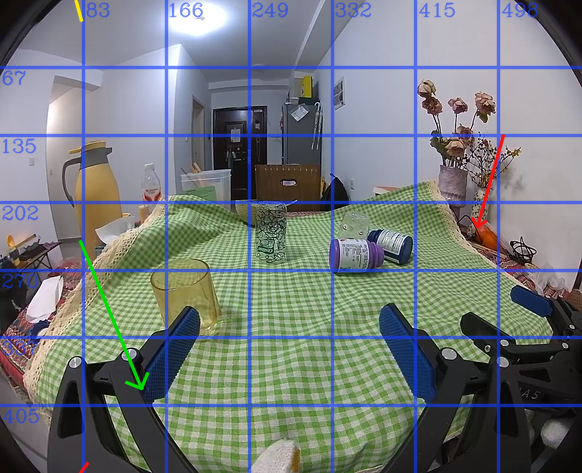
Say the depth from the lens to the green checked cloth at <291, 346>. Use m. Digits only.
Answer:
0.248
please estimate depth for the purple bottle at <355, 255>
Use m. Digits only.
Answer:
0.382
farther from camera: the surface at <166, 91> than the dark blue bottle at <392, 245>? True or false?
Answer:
True.
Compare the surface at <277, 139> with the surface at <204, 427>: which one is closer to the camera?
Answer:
surface at <204, 427>
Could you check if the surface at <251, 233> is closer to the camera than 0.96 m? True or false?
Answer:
True.
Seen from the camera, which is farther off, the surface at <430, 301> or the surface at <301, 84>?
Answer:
surface at <301, 84>
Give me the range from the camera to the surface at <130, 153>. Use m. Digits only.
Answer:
2.197
